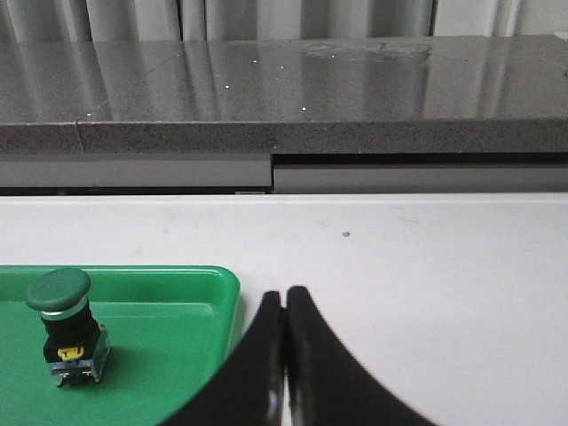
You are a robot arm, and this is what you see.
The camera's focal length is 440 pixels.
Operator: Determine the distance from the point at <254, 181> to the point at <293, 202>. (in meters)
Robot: 0.062 m
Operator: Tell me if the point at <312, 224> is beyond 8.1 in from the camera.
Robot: yep
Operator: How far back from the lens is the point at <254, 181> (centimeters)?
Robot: 55.7 cm
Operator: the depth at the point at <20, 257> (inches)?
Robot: 17.7 in
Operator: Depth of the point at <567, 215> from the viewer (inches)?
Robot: 19.5 in
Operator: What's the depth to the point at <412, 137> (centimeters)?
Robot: 50.1 cm
